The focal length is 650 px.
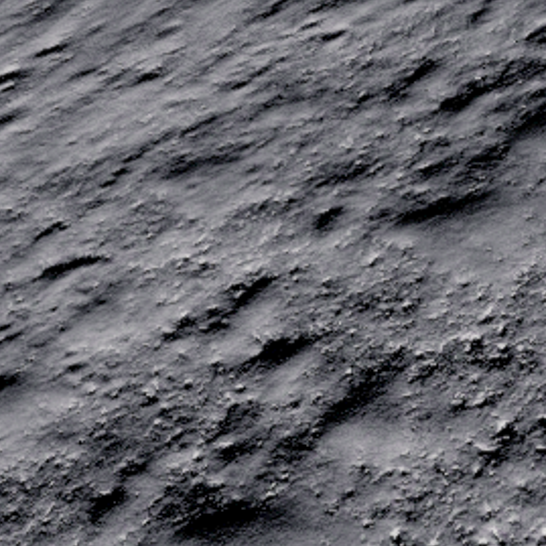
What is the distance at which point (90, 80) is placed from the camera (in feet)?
45.7

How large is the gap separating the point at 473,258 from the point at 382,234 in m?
1.21

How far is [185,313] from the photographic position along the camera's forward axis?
803cm

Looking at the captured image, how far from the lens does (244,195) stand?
30.3 ft

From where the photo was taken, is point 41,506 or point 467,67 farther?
point 467,67

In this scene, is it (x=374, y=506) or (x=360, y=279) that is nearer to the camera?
(x=374, y=506)

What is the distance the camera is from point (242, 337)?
7347mm

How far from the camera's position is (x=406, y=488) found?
523 centimetres

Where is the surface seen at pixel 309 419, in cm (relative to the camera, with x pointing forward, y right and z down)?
(619, 36, 142)

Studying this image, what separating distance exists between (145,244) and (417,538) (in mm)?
5821

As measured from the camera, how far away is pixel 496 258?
6629 millimetres

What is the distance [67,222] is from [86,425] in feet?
13.2

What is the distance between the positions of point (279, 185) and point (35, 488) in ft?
15.4

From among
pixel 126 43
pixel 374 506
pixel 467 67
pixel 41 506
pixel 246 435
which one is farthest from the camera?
pixel 126 43

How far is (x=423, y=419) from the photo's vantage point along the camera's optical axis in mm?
5651

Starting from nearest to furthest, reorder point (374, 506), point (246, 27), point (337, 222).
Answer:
point (374, 506) → point (337, 222) → point (246, 27)

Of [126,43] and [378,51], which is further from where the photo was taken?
[126,43]

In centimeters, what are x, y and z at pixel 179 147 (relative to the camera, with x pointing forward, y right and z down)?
(1080, -129, -175)

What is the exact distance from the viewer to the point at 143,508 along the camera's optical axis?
627 cm

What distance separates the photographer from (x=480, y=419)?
5.40 metres

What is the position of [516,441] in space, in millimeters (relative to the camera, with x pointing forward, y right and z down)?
(5099, 2054, 1405)

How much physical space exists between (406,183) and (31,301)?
5.20 metres

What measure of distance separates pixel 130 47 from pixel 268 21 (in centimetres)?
309
